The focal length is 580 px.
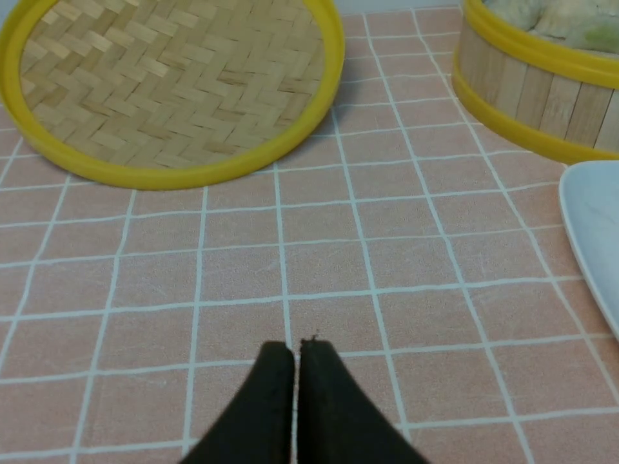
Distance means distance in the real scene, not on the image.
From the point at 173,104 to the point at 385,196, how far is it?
6.88 inches

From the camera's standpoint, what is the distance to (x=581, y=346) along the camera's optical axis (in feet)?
0.932

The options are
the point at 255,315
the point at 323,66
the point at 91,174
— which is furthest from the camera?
the point at 323,66

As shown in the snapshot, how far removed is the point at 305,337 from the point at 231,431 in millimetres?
211

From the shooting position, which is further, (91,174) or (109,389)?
(91,174)

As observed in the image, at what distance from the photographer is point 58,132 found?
383mm

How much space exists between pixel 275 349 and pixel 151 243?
0.814ft

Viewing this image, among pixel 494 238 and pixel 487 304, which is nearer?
pixel 487 304

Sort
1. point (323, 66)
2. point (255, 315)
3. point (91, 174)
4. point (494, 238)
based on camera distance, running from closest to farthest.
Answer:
point (255, 315) < point (494, 238) < point (91, 174) < point (323, 66)

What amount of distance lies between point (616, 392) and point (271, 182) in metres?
0.228

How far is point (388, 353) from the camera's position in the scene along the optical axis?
0.926 ft

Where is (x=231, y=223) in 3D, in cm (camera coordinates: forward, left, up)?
(35.6, 4.8, 0.5)

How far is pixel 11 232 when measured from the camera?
0.353 metres

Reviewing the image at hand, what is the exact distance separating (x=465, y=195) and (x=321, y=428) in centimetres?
31.0

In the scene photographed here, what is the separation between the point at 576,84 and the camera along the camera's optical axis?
36.3 centimetres

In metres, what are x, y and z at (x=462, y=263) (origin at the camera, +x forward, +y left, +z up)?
(0.327, -0.085, -0.017)

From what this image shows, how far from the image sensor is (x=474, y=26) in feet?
1.372

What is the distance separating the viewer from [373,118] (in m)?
0.444

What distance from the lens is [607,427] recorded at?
0.830 feet

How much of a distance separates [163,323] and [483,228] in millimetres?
192

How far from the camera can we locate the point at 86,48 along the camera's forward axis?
421 mm

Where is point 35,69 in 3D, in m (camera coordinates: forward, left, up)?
(0.388, 0.185, 0.110)

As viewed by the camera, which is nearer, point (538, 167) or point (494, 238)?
point (494, 238)
